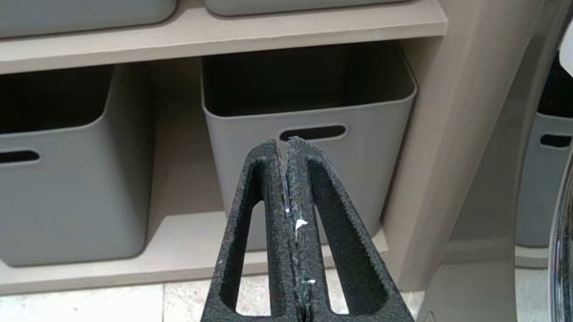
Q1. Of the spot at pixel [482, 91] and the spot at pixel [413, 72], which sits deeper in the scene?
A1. The spot at pixel [413, 72]

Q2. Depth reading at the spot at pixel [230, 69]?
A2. Approximately 32.6in

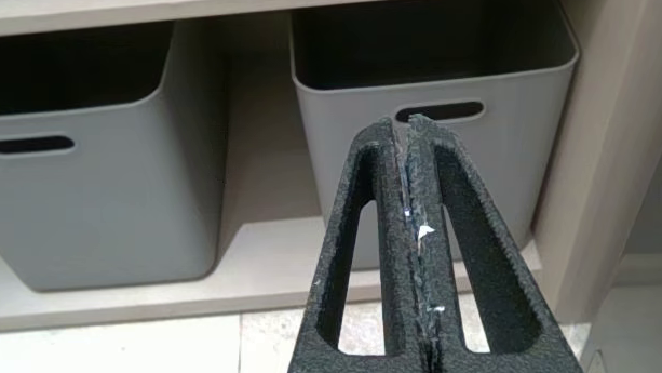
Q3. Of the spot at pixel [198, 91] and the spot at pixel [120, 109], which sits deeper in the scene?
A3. The spot at pixel [198, 91]

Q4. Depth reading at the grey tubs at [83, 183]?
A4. Approximately 26.7in

